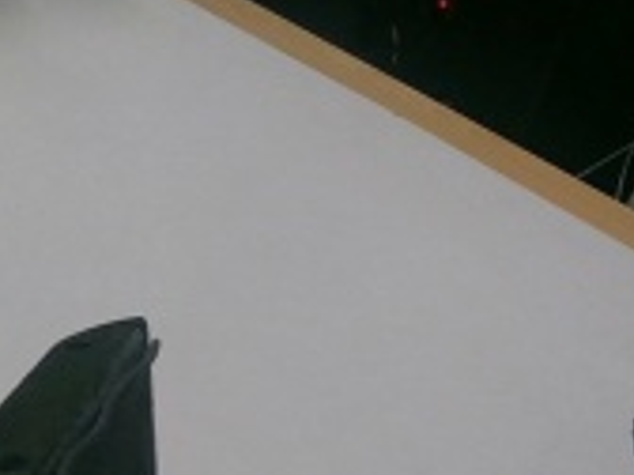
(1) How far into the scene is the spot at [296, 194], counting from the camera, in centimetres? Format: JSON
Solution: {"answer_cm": 35.7}
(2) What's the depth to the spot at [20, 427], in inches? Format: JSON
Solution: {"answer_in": 2.9}
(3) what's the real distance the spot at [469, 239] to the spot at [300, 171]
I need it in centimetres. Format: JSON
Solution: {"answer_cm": 8.2}
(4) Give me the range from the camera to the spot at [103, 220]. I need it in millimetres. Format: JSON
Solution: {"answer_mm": 303}
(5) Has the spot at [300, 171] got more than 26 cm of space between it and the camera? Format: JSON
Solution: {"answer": true}
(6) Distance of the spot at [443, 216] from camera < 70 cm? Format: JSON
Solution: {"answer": true}
